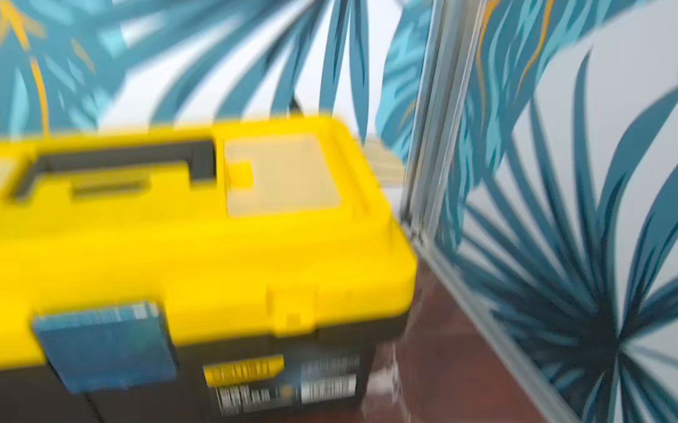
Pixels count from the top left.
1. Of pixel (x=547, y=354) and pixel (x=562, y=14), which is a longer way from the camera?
Pixel (x=547, y=354) is further.
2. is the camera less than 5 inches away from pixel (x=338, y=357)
nope
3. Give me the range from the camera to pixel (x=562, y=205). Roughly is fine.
Its depth is about 15 inches.
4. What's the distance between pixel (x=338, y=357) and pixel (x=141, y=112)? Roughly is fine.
Around 12 inches, point to point.
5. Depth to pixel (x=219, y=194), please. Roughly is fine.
The camera is 10 inches from pixel (x=219, y=194).
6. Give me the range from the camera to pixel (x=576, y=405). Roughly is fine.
I'd say 16 inches.
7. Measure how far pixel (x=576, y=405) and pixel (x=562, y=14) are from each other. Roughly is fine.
It comes to 13 inches.
